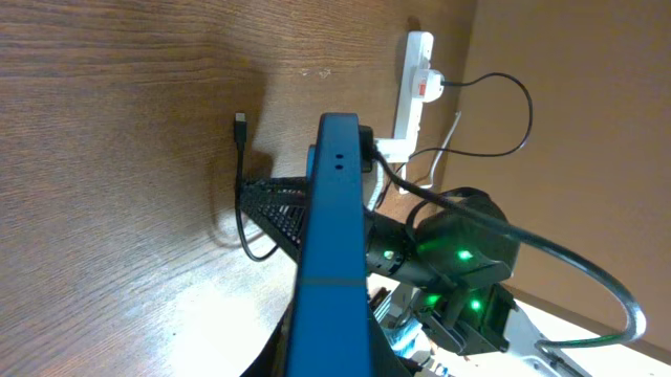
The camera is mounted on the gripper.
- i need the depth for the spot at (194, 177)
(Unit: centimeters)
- 27.8 centimeters
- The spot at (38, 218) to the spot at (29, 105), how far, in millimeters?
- 65 millimeters
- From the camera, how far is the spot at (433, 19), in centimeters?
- 61.8 centimeters
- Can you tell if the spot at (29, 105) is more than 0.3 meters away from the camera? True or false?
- false
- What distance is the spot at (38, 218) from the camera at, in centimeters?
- 19.6 centimeters
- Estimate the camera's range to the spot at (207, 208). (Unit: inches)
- 11.7 inches
